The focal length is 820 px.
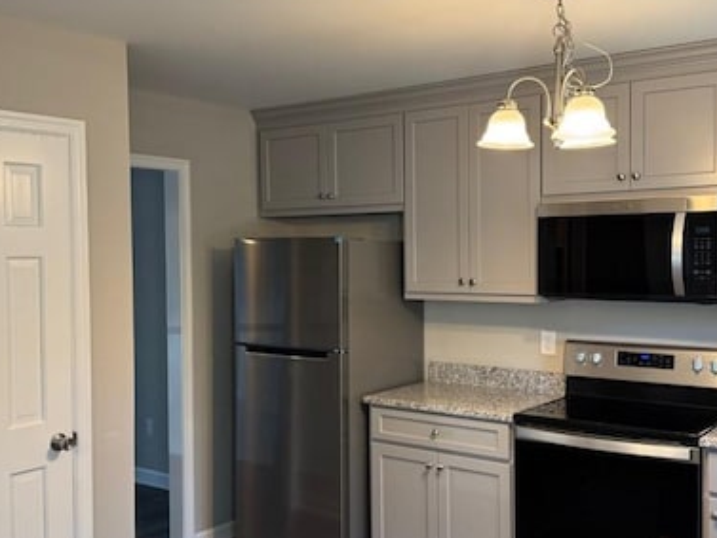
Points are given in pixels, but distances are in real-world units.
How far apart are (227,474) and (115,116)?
222cm

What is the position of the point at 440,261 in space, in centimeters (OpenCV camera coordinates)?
(39, -4, 397)

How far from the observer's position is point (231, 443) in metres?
4.47

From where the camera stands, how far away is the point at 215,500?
4477 mm

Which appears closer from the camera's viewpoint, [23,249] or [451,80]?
[23,249]

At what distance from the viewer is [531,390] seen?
4040 millimetres

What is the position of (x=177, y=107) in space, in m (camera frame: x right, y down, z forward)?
(-0.93, -0.83, 4.22)

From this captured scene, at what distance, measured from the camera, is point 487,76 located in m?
3.72

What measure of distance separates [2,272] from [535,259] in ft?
7.17

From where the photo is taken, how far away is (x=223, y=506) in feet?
14.8

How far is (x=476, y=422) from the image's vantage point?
3574 millimetres

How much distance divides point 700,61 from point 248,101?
221 centimetres

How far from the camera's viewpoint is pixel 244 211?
4.60 m

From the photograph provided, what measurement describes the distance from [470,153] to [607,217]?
28.8 inches

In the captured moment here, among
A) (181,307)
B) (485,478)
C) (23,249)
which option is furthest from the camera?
(181,307)

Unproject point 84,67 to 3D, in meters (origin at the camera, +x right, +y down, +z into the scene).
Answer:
(-1.00, -0.73, 3.00)

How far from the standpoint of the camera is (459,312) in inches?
169

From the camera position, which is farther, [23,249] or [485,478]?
[485,478]

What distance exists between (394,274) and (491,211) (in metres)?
0.64

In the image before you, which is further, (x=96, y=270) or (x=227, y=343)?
(x=227, y=343)

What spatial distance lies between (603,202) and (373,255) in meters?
1.12

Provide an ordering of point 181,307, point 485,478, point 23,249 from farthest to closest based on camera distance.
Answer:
point 181,307 → point 485,478 → point 23,249

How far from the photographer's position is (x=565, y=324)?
3.94m
